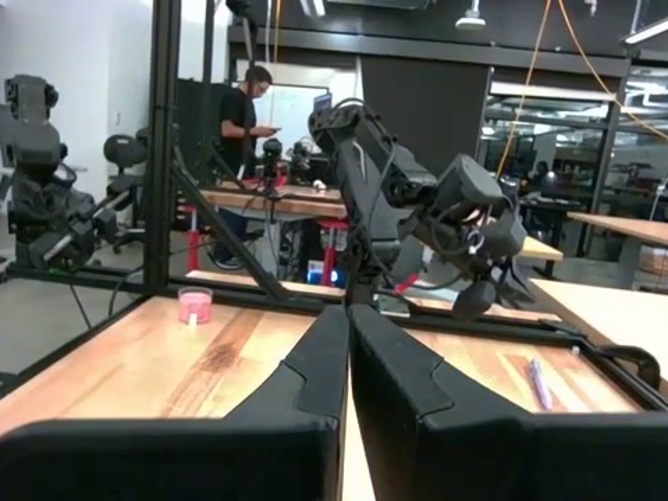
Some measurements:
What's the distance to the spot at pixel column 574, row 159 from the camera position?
That's 4.46 m.

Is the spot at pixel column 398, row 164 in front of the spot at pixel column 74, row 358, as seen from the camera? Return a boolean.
False

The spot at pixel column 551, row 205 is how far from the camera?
Approximately 4.48 m.

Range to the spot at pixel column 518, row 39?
The depth is 4.37 m.

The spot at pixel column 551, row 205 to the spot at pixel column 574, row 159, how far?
approx 0.49 m

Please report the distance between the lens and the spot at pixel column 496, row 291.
Somewhere near 0.64 m.

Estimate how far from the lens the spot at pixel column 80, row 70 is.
3.61 m, roughly.

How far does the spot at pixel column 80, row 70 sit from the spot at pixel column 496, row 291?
Around 4.05 m.

